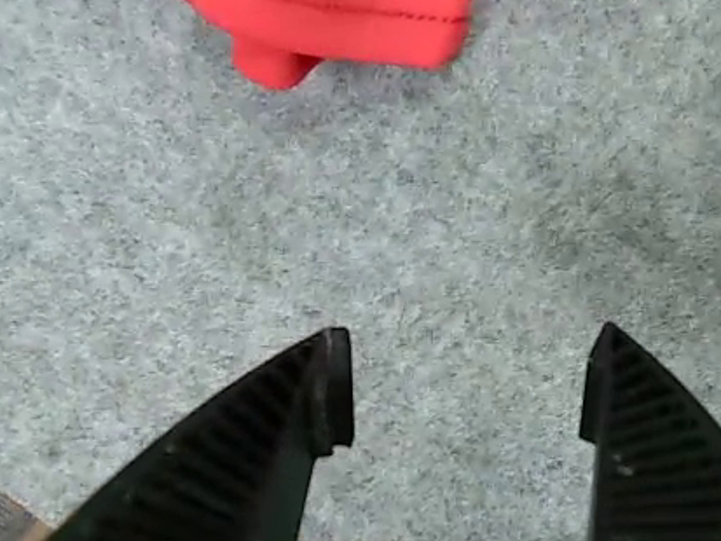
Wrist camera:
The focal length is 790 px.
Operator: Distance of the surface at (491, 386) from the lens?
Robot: Roughly 22.1 centimeters from the viewpoint.
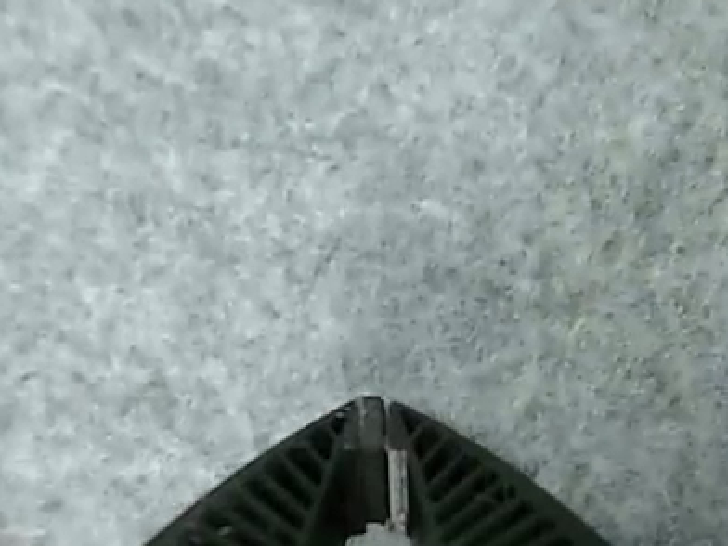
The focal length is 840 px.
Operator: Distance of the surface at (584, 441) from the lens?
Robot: Roughly 12.8 centimeters from the viewpoint.
